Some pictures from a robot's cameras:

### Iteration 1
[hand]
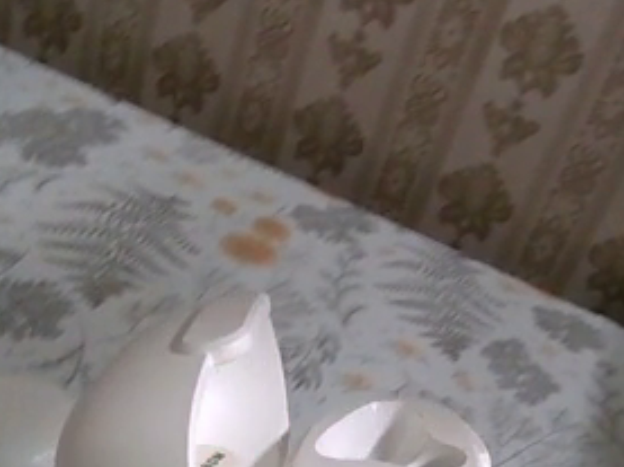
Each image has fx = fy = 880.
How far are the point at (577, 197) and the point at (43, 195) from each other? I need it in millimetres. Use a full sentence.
The 3D distance between the point at (577, 197) and the point at (43, 195) comes to 417 mm.

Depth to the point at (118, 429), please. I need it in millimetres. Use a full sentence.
The range from the camera to the point at (118, 429) is 66 mm.

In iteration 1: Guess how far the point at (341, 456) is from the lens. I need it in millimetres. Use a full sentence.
Measured from the camera, the point at (341, 456) is 91 mm away.


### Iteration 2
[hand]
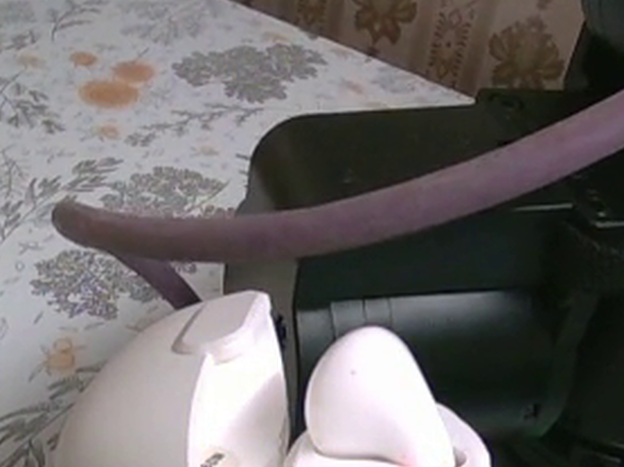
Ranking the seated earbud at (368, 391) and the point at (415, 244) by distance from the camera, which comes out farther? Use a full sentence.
Between the seated earbud at (368, 391) and the point at (415, 244), the one lying at greater depth is the point at (415, 244).

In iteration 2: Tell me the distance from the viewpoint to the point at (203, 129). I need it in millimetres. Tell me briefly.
The depth of the point at (203, 129) is 618 mm.

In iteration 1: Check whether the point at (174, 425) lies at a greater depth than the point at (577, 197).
No

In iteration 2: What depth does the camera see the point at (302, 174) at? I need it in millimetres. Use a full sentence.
From where the picture was taken, the point at (302, 174) is about 156 mm away.

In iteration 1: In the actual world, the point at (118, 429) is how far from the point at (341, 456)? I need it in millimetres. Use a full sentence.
A string stretched from the point at (118, 429) to the point at (341, 456) would measure 32 mm.

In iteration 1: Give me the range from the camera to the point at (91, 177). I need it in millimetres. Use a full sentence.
Relative to the camera, the point at (91, 177) sits at a depth of 644 mm.

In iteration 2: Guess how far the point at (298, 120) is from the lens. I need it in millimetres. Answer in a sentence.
The distance between the camera and the point at (298, 120) comes out to 171 mm.

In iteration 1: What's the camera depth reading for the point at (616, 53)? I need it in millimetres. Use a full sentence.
Seen from the camera, the point at (616, 53) lies at a depth of 675 mm.

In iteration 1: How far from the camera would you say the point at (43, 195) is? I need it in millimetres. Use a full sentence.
As far as I can tell, the point at (43, 195) is 604 mm from the camera.

